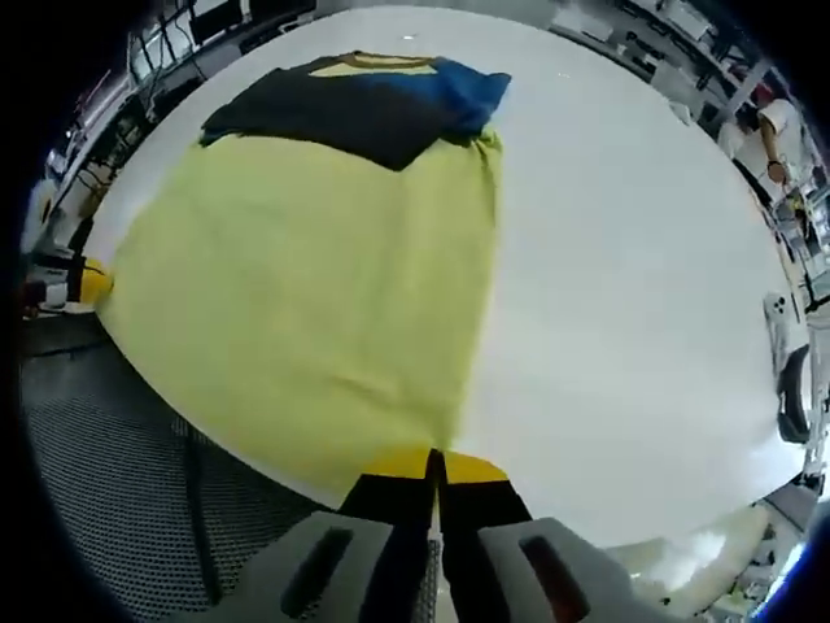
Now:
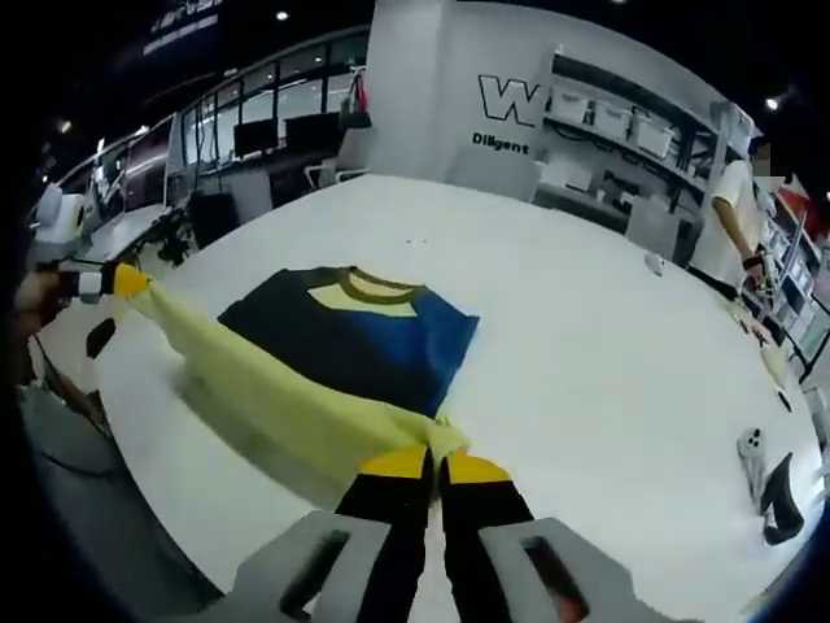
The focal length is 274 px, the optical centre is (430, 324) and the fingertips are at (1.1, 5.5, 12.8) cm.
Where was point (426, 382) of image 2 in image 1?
[461, 112]
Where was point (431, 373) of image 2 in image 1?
[465, 106]
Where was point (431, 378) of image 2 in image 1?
[467, 110]
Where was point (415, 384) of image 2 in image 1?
[449, 115]
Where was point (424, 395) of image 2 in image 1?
[461, 121]
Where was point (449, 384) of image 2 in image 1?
[487, 119]
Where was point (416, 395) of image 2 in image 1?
[452, 121]
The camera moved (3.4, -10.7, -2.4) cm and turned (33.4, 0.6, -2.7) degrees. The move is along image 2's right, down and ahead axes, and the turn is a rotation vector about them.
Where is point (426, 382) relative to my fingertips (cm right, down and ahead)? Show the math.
Same point in image 1: (461, 112)
Lens distortion: too large to triangulate
Depth by eye ≈ 26.8 cm
Right of the camera = (x − centre x) × depth / focal length = (426 − 430) × 26.8 / 274 = -0.4 cm
Down from the camera = (y − centre y) × depth / focal length = (382 − 324) × 26.8 / 274 = 5.7 cm
Offset = (right, down, depth) − fingertips = (-0.4, 5.7, 26.8) − (1.1, 5.5, 12.8) = (-1.5, 0.2, 14.0) cm
If I closed now, would that point be between the fingertips? no
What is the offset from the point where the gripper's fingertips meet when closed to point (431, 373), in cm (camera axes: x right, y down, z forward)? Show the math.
Same point in image 1: (465, 106)
Lens distortion: too large to triangulate
Depth by eye ≈ 27.6 cm
Right of the camera = (x − centre x) × depth / focal length = (431 − 430) × 27.6 / 274 = 0.1 cm
Down from the camera = (y − centre y) × depth / focal length = (373 − 324) × 27.6 / 274 = 4.9 cm
Offset = (right, down, depth) − fingertips = (0.1, 4.9, 27.6) − (1.1, 5.5, 12.8) = (-1.0, -0.6, 14.8) cm
If I closed now, would that point be between the fingertips? no
